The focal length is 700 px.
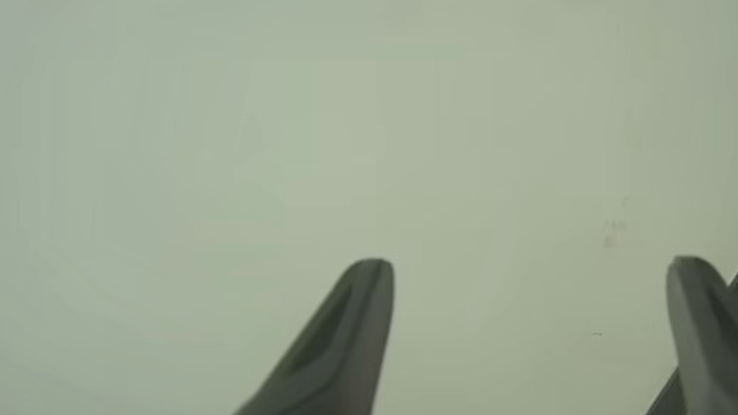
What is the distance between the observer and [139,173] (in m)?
0.691

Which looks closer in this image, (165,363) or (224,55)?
(224,55)

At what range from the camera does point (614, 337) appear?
0.755 meters

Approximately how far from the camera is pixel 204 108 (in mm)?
653

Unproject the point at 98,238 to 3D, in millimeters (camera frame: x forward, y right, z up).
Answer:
(730, -244, -31)

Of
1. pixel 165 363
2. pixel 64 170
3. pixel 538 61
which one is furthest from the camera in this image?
pixel 165 363

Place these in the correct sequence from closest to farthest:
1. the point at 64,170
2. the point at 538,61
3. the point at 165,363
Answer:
1. the point at 538,61
2. the point at 64,170
3. the point at 165,363

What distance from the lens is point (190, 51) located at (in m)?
0.628

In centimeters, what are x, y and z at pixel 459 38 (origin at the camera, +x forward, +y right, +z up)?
(60.0, 7.6, 14.3)

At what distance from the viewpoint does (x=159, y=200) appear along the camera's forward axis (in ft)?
2.316

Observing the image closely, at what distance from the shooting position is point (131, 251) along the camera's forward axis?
0.737 metres

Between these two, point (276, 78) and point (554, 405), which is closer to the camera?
point (276, 78)

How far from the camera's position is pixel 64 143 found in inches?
26.70

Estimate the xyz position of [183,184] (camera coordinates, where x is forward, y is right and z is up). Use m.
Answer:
(0.694, -0.161, 0.019)

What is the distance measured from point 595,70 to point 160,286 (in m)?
0.473

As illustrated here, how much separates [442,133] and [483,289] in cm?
18.5

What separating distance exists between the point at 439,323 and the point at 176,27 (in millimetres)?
376

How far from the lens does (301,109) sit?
64.7cm

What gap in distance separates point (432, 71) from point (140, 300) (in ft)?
1.247

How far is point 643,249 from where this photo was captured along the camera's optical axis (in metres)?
0.691

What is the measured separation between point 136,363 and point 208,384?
0.075 meters

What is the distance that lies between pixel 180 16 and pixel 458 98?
0.227 metres

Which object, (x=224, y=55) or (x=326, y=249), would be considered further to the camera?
(x=326, y=249)
